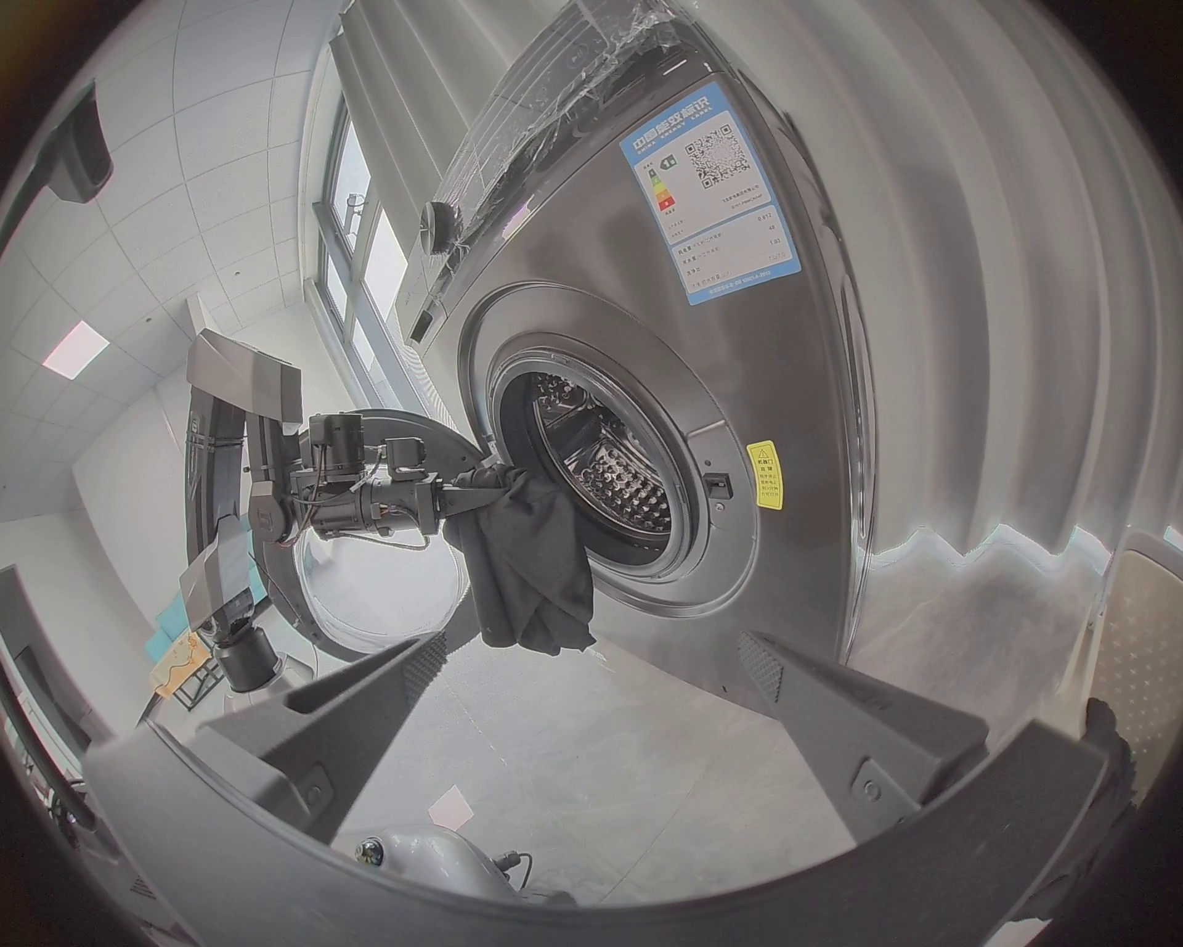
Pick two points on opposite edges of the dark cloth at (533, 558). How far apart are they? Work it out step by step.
Actual size ≈ 13.1 cm
Opposite edges: (469, 577), (582, 544)
Size in pixels = √((582 - 469)² + (577 - 544)²) = 118 px
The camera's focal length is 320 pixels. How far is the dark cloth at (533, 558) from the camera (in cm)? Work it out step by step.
Distance from the camera = focal length × actual size / size in pixels = 320 × 13.1 / 118 = 35.5 cm
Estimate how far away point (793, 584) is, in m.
0.23
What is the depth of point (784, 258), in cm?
12.4
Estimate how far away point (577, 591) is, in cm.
34.7
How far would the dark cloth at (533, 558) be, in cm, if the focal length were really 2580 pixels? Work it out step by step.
Distance from the camera = focal length × actual size / size in pixels = 2580 × 13.1 / 118 = 286.4 cm
